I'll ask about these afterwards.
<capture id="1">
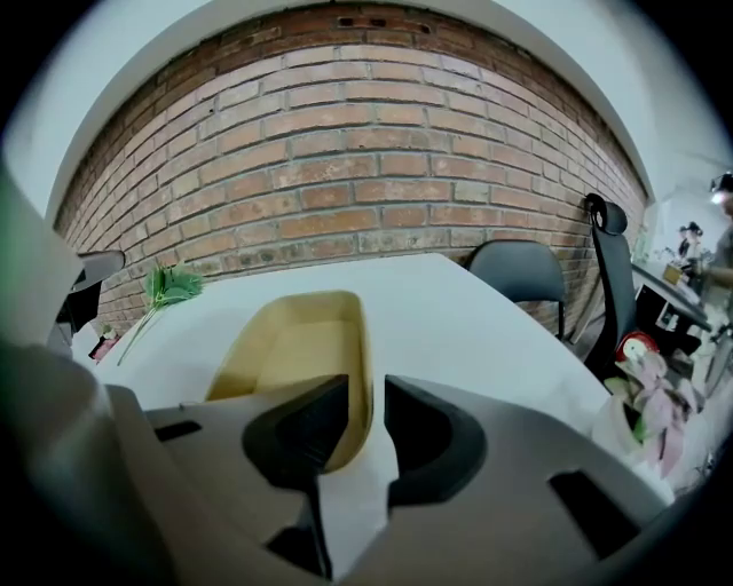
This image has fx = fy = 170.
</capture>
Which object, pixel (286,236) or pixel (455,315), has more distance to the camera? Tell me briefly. Pixel (286,236) is farther.
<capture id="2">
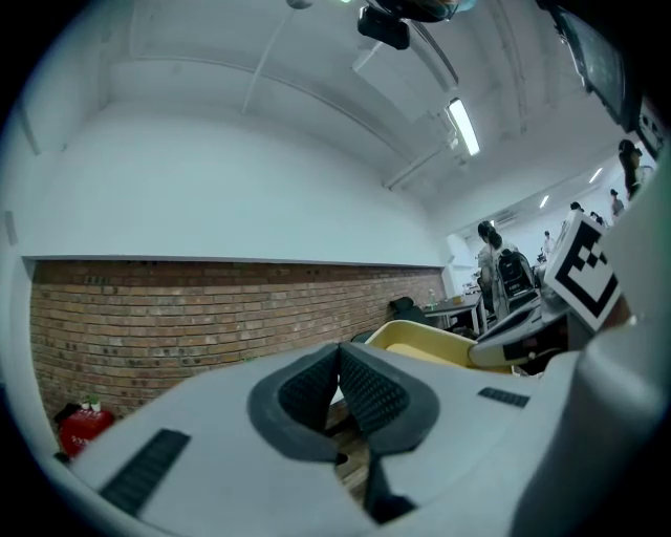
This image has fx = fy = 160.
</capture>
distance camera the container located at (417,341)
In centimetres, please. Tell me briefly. About 20.2 cm from the camera.
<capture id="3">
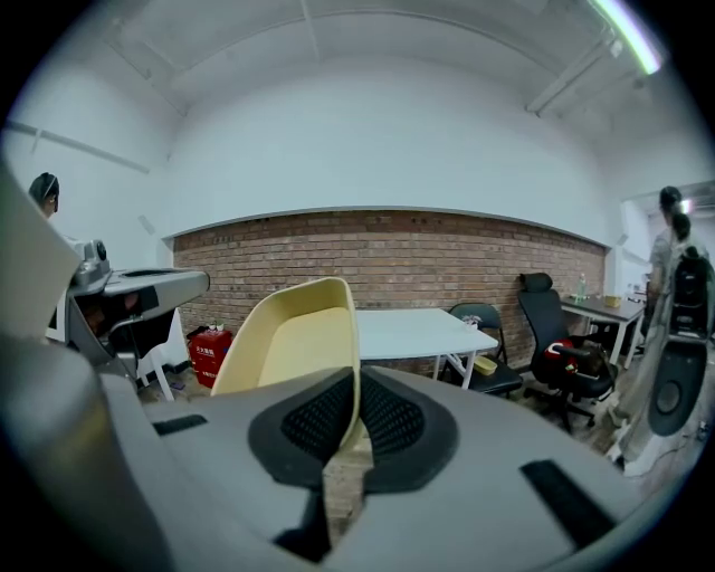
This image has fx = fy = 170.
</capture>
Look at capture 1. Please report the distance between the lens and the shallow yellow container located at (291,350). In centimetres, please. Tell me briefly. That's 16.1 cm.
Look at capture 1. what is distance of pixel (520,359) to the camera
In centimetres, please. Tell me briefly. Maybe 13.4 cm.
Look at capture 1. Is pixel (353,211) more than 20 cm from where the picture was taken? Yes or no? yes
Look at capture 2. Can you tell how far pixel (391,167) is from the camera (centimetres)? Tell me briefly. Estimated at 241.4 cm.
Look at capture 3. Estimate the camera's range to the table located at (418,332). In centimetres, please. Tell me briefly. Somewhere near 74.5 cm.
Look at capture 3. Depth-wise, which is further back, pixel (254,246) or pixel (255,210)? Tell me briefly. pixel (254,246)
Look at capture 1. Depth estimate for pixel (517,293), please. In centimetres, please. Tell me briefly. Roughly 40.8 cm.
